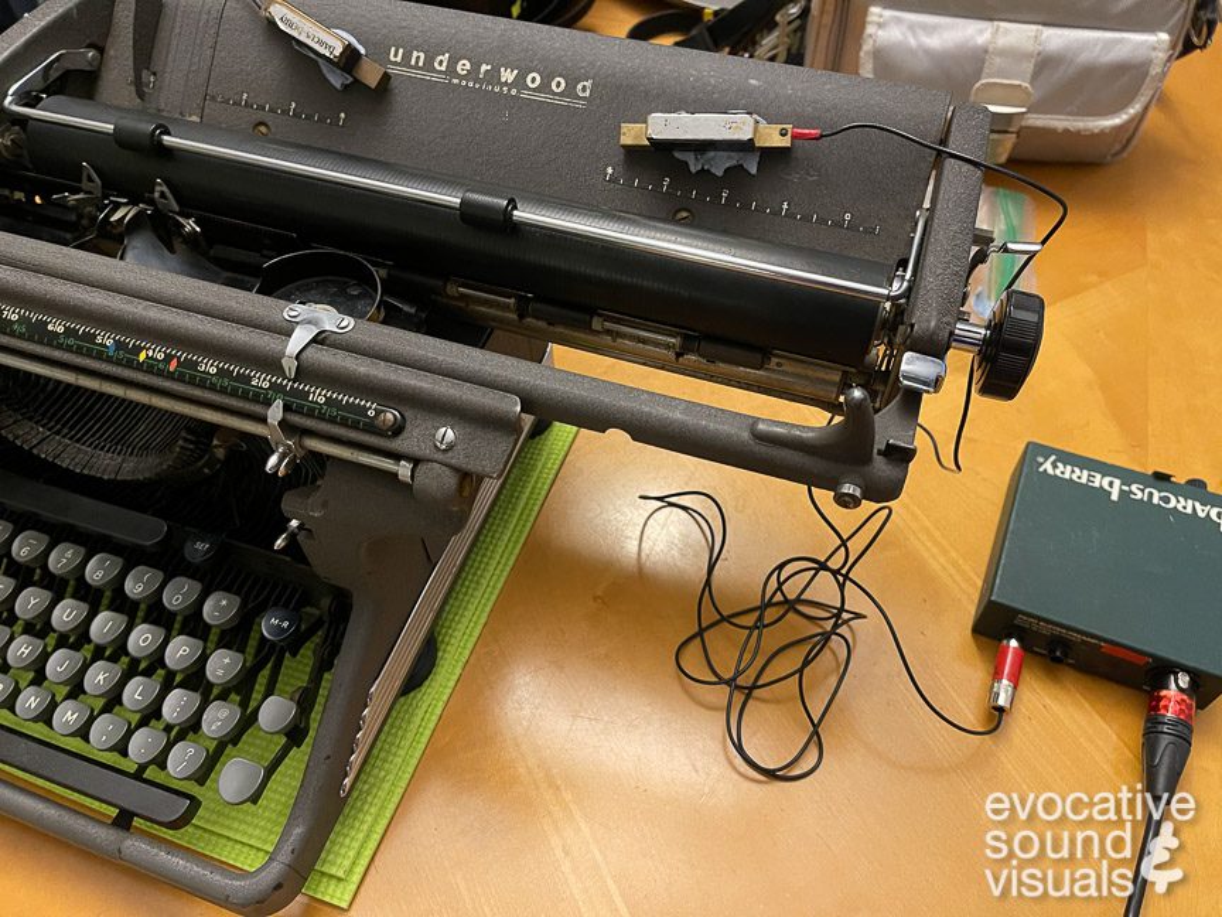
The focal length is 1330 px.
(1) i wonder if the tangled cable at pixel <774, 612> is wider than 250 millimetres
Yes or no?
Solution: No
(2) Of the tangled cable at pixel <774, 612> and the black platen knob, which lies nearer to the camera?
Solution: The black platen knob
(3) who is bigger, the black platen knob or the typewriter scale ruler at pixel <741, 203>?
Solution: The typewriter scale ruler
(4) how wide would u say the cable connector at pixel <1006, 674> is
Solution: Around 12 millimetres
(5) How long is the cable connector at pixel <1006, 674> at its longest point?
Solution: Around 36 millimetres
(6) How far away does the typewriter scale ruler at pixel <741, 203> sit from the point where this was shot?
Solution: Around 571 millimetres
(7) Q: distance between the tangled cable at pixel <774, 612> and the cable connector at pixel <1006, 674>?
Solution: Around 115 millimetres
